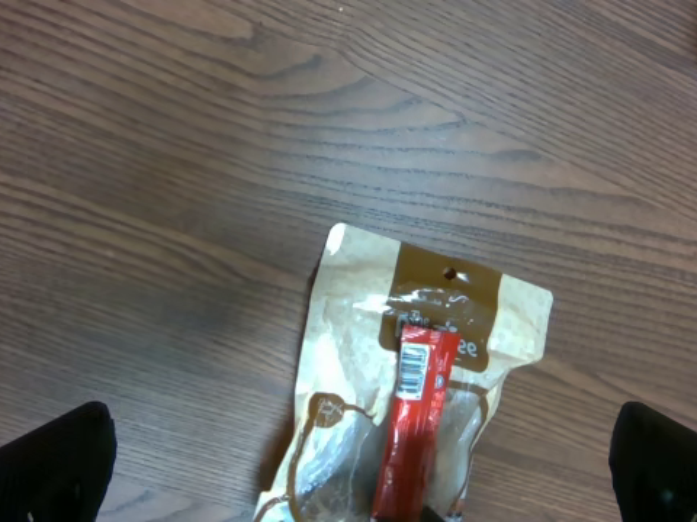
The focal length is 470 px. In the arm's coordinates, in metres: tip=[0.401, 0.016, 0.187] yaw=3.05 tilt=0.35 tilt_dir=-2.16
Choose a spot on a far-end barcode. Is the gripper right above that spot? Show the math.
Far-end barcode: pixel (414, 361)
Where the gripper would land: (298, 270)
Gap right in the picture ≈ 0.062 m
Gap up in the picture ≈ -0.048 m
Picture right, in the arm's axes = (cos(yaw), sin(yaw)) = (cos(3.05), sin(3.05)) = (-0.996, 0.091)
Picture up, in the arm's axes = (-sin(yaw), cos(yaw)) = (-0.091, -0.996)
Move = gap right * picture right + gap up * picture up = 0.062 * (-0.996, 0.091) + (-0.048) * (-0.091, -0.996) = (-0.057, 0.053) m
Target = tip + move = (0.401, 0.016) + (-0.057, 0.053) = (0.344, 0.069) m
Length of the move = sqrt((-0.057)^2 + 0.053^2) = 0.078 m
Lined up (within 0.02 m)? 0.078 >= 0.02, so no
